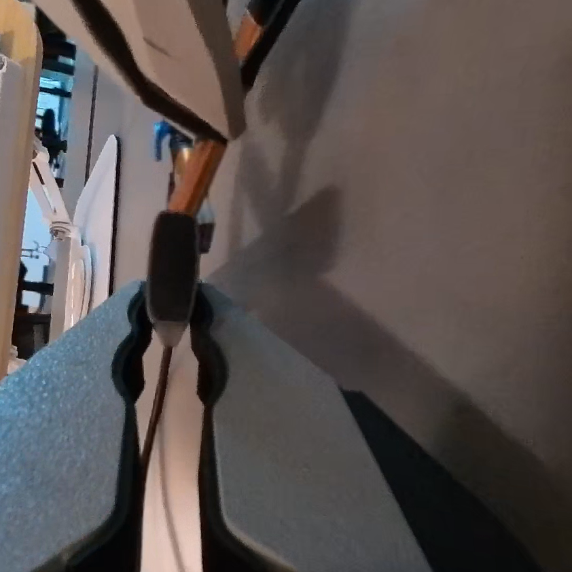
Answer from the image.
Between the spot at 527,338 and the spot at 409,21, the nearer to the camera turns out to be the spot at 527,338.
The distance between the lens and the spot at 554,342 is 10 centimeters.
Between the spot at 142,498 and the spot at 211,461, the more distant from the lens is the spot at 142,498.
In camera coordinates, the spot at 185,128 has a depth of 14 centimeters.
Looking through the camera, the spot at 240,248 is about 20 centimeters away.
